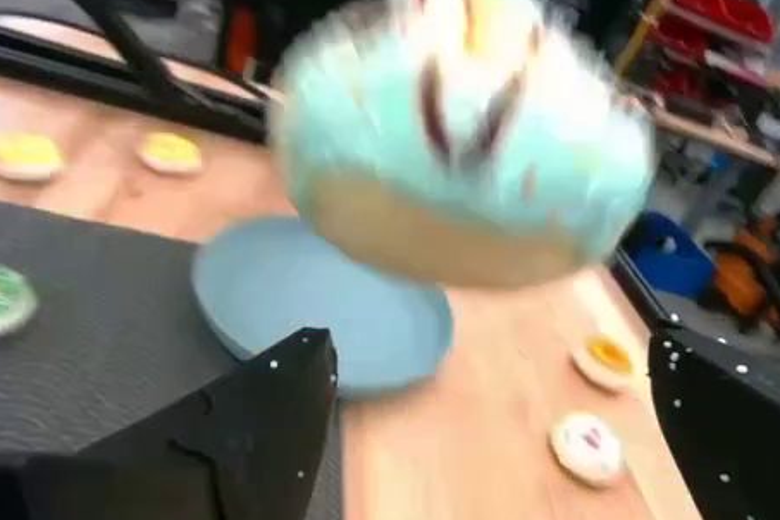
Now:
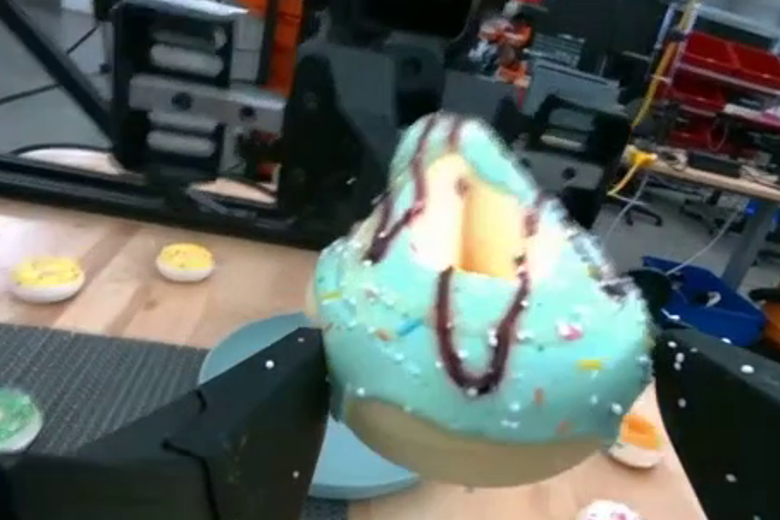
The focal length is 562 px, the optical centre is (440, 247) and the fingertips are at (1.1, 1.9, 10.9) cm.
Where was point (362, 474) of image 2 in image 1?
[356, 378]
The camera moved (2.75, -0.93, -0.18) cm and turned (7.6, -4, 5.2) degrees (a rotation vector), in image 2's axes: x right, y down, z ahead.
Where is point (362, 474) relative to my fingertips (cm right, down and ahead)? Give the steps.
Match in image 1: (356, 378)
Lens distortion: small
Without the rotation = (356, 378) rotated by (-7.6, 4, -5.2) degrees = (409, 464)
Parallax in x = 409 - 362 = 47 px
Pixels from centre = 409 - 440 = -31 px
Depth = (focal length × move right - pixels from centre × move ahead) / parallax = (562 × 2.75 - (-31) × (-0.18)) / 47 = (1545.5 - 5.58) / 47 = 1539.92 / 47 = 32.8 cm
Right of the camera = (x - centre x) × depth / focal length = (362 - 440) × 32.8 / 562 = -4.6 cm
Down from the camera = (y - centre y) × depth / focal length = (474 - 247) × 32.8 / 562 = 13.2 cm
Offset = (right, down, depth) - fingertips = (-4.6, 13.2, 32.8) - (1.1, 1.9, 10.9) = (-5.7, 11.3, 21.9) cm
Between the fingers? no
